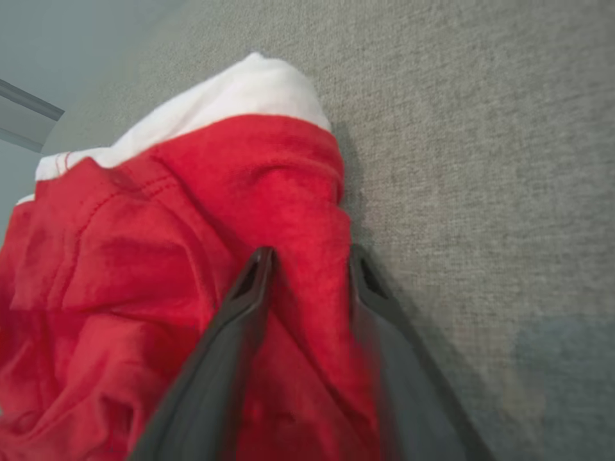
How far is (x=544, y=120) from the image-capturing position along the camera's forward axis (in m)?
0.08

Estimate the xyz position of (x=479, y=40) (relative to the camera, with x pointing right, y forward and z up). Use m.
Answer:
(0.053, 0.096, 0.058)

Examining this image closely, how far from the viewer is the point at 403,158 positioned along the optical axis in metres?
0.10

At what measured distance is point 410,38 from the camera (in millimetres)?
110

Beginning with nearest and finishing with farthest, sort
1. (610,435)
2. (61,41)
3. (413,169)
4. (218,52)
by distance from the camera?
1. (610,435)
2. (413,169)
3. (218,52)
4. (61,41)

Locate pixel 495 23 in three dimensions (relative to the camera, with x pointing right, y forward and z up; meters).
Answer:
(0.057, 0.095, 0.063)

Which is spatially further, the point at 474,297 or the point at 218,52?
the point at 218,52

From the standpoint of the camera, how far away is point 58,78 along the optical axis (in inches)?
26.46

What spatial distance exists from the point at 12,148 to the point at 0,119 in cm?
7.0

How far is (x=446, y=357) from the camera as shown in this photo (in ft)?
0.27

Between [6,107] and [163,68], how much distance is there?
792 millimetres

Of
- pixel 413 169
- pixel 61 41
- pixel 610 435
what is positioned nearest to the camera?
pixel 610 435

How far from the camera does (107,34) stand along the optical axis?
0.57m

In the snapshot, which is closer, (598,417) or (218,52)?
(598,417)

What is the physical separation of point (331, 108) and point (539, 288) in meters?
0.09

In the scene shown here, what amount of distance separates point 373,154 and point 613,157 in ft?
0.20

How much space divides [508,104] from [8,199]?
0.94 meters

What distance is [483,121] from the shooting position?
8.9 centimetres

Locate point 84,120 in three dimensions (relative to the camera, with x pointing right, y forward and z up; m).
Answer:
(-0.235, 0.318, 0.116)

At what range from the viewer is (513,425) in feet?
0.23

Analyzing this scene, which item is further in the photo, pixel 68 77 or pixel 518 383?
pixel 68 77

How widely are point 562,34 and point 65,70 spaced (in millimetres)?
881

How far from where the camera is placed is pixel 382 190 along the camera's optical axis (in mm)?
101
